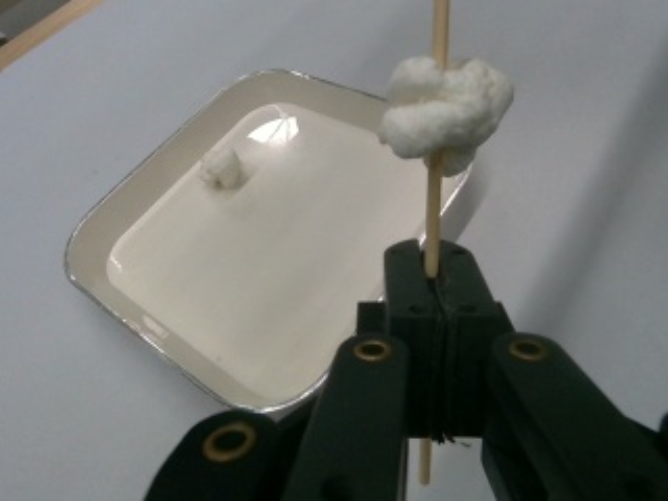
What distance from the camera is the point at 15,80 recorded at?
0.358 m

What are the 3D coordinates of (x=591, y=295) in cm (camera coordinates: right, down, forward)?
(9.8, 1.7, 16.2)

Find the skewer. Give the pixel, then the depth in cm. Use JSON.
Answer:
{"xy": [437, 157], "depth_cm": 9.4}

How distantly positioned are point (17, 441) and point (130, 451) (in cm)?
5.1

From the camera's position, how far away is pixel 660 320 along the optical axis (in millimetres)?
151

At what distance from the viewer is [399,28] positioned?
0.283 meters

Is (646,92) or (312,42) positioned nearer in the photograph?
(646,92)

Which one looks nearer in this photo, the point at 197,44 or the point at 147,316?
the point at 147,316

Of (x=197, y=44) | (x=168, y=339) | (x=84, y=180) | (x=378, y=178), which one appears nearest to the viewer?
(x=168, y=339)

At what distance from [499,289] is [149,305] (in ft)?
0.500

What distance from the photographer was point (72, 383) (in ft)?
0.662

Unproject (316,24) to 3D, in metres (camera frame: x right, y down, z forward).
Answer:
(-0.011, -0.153, 0.308)

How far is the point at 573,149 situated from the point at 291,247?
0.138 metres

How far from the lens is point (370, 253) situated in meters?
0.196

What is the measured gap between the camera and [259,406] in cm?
16.6

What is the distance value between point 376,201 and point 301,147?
5.8cm

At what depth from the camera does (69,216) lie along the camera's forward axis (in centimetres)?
26.1

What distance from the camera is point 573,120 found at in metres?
0.209
